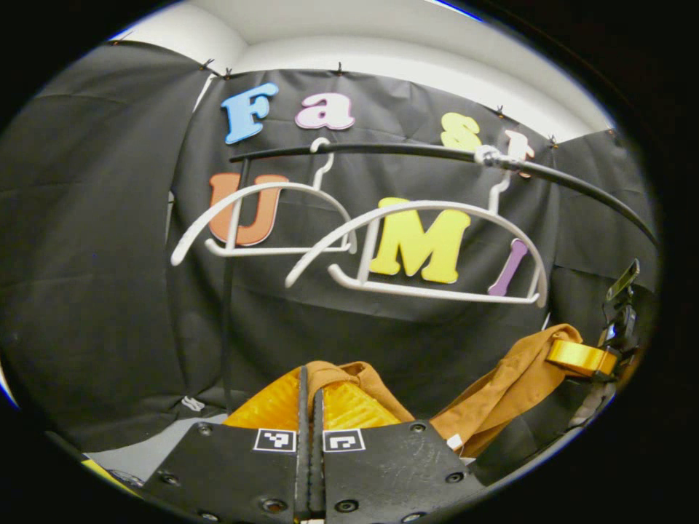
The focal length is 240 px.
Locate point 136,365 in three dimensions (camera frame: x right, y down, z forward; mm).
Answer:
(-761, 439, 495)

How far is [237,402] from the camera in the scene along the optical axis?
842 millimetres

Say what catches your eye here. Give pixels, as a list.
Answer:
- rust-brown cotton shirt (496, 389)

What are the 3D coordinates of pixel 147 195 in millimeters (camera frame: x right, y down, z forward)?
(-648, -263, 518)

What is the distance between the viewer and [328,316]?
0.767 m

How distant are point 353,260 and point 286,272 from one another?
0.743 feet

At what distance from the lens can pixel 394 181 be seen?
74.7 cm

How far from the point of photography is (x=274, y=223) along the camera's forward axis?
2.444 feet

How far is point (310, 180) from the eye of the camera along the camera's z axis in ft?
2.397

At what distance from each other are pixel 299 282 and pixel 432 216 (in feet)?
1.689

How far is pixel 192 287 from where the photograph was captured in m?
0.754

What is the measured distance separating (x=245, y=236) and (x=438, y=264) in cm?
67.2

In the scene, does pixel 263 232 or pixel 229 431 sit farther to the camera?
pixel 263 232

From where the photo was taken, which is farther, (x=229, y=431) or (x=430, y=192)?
(x=430, y=192)

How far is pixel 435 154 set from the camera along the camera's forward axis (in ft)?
0.730

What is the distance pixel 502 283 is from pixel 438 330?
0.329 m

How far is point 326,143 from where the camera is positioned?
0.900 feet

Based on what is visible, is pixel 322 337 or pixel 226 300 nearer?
pixel 226 300
